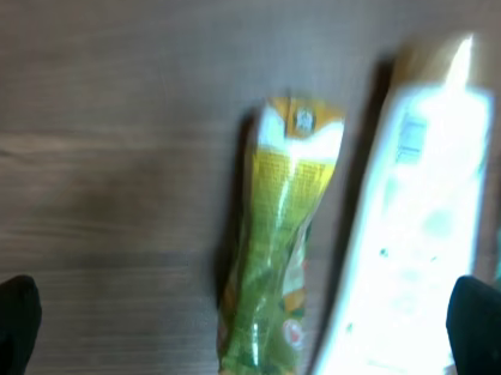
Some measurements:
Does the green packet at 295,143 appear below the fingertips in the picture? No.
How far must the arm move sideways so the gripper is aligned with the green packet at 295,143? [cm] I'd say 2.6 centimeters to the right.
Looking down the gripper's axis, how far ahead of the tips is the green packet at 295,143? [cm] 8.4 centimeters in the pointing direction.
